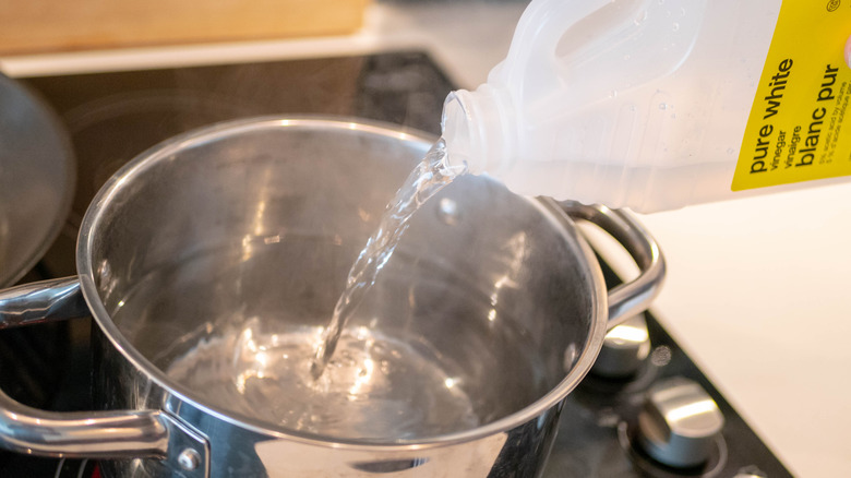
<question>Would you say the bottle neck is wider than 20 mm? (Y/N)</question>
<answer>Y</answer>
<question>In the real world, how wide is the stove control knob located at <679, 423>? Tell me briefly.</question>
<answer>My estimate is 42 mm.</answer>
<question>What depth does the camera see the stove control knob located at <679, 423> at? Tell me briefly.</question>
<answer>The camera is 632 mm from the stove control knob located at <679, 423>.</answer>
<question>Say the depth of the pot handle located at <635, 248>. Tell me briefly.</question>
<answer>The camera is 635 mm from the pot handle located at <635, 248>.</answer>
